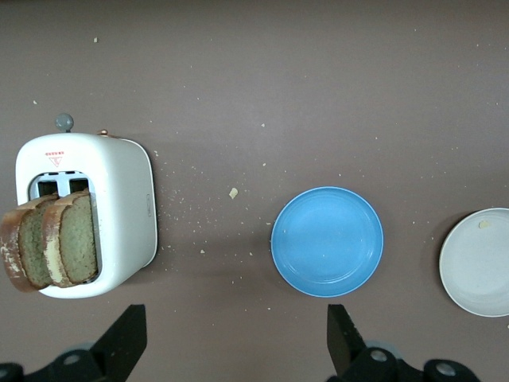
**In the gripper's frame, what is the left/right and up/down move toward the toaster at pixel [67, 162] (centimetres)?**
23.3 centimetres to the left, 8.2 centimetres up

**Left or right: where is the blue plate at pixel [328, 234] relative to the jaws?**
right

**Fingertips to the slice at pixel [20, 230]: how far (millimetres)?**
302 millimetres

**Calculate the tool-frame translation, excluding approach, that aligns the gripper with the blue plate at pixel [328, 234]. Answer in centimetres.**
13.8 centimetres to the right, 4.4 centimetres down

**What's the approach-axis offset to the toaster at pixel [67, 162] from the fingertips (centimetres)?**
23.7 centimetres

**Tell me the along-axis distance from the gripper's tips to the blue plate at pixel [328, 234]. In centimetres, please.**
39.1 centimetres

